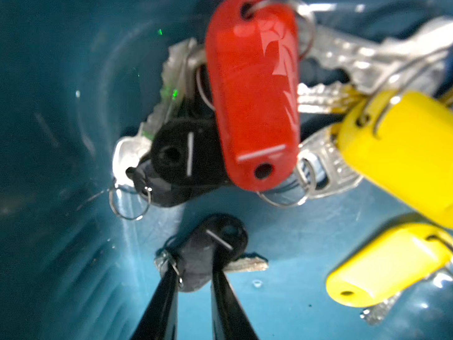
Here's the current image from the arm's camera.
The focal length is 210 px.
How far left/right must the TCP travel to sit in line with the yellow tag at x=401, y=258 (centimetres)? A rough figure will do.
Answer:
It comes to 8 cm to the right.
